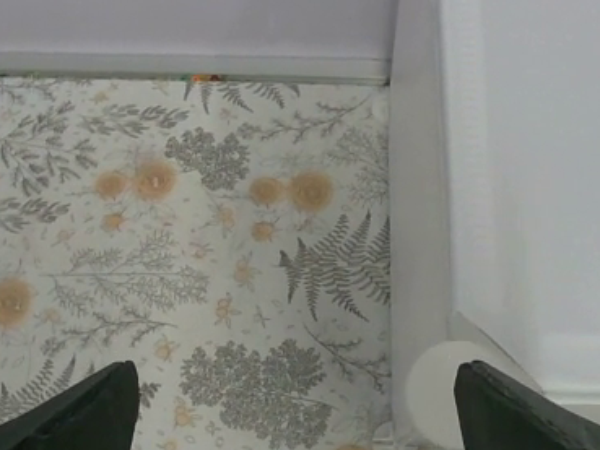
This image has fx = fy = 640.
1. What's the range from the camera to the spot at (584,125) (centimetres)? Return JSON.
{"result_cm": 24.1}
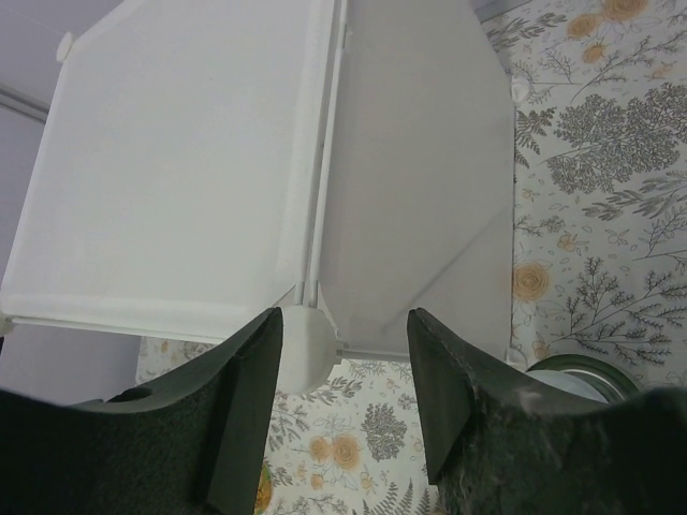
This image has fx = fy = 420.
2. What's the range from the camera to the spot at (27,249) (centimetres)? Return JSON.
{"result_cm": 39.4}
